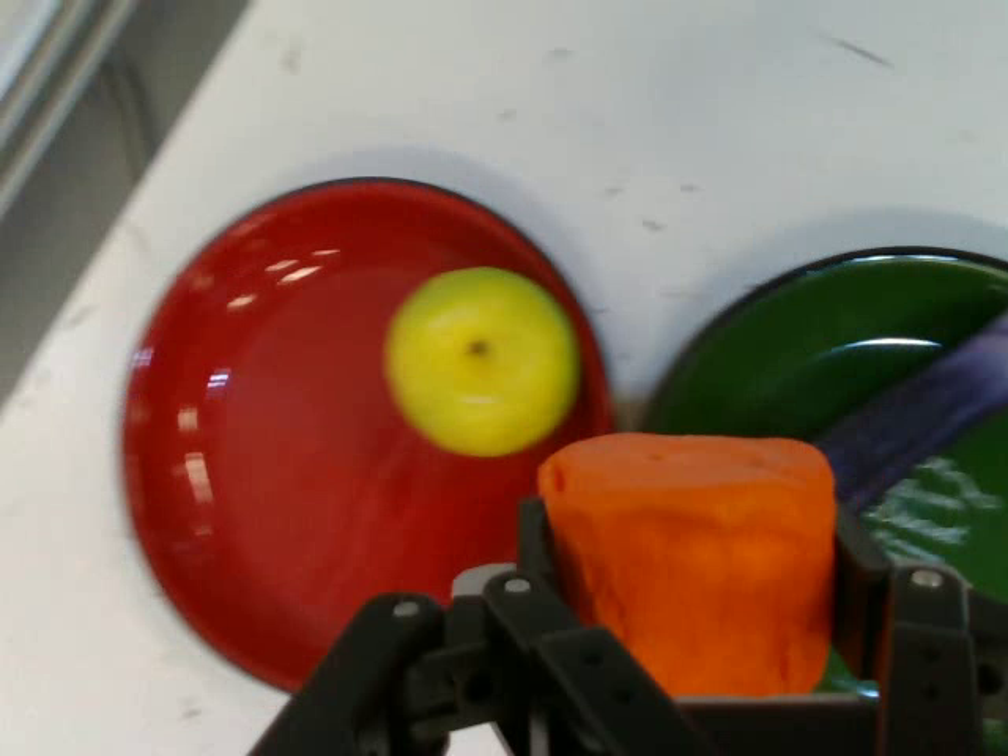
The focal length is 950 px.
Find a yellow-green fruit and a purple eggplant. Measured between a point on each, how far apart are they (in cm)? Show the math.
Yellow-green fruit: pixel (481, 361), depth ≈ 40.2 cm
Purple eggplant: pixel (931, 415), depth ≈ 37.1 cm
Gap across the image ≈ 17.6 cm
Depth gap = 40.2 - 37.1 = 3.1 cm
Distance = √(gap across the image² + depth gap²) = √(17.6² + 3.1²) = 17.9 cm
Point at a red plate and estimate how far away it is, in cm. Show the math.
Location: (268, 506)
Edges: (135, 532), (560, 277)
Apparent size = √((560 - 135)² + (532 - 277)²) = 496 px
Actual size ≈ 24.0 cm
Distance from the camera = focal length · actual size / apparent size = 950 · 24.0 / 496 = 46.0 cm
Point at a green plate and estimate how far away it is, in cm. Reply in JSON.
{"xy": [789, 364], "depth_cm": 42.4}
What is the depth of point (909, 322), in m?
0.41
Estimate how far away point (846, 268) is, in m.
0.40
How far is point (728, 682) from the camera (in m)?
0.16
